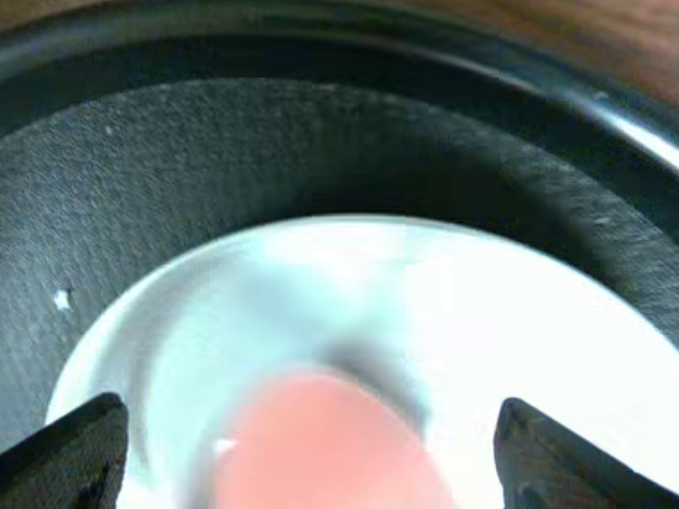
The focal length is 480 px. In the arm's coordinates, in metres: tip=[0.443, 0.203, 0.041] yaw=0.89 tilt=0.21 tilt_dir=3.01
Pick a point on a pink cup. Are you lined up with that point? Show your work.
Pink cup: at (321, 445)
Where the gripper would land: (324, 335)
Gap right in the image ≈ -0.001 m
Gap up in the image ≈ -0.037 m
Image right, in the arm's axes = (cos(yaw), sin(yaw)) = (cos(0.89), sin(0.89)) = (0.629, 0.777)
Image up, in the arm's axes = (-sin(yaw), cos(yaw)) = (-0.777, 0.629)
Move = gap right × image right + gap up × image up = -0.001 × (0.629, 0.777) + (-0.037) × (-0.777, 0.629) = (0.028, -0.024) m
New position = tip + move = (0.443, 0.203) + (0.028, -0.024) = (0.471, 0.179) m
Distance to move = √(0.028² + (-0.024)²) = 0.037 m
Lined up (within 0.02 m)? 0.037 ≥ 0.02, so no
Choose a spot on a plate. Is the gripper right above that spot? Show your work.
Plate: at (546, 335)
Where the gripper would land: (324, 335)
Gap right in the image ≈ 0.057 m
Gap up in the image ≈ 0.006 m
Image right, in the arm's axes = (cos(yaw), sin(yaw)) = (cos(0.89), sin(0.89)) = (0.629, 0.777)
Image up, in the arm's axes = (-sin(yaw), cos(yaw)) = (-0.777, 0.629)
Move = gap right × image right + gap up × image up = 0.057 × (0.629, 0.777) + 0.006 × (-0.777, 0.629) = (0.031, 0.048) m
New position = tip + move = (0.443, 0.203) + (0.031, 0.048) = (0.474, 0.251) m
Distance to move = √(0.031² + 0.048²) = 0.057 m
Lined up (within 0.02 m)? 0.057 ≥ 0.02, so no
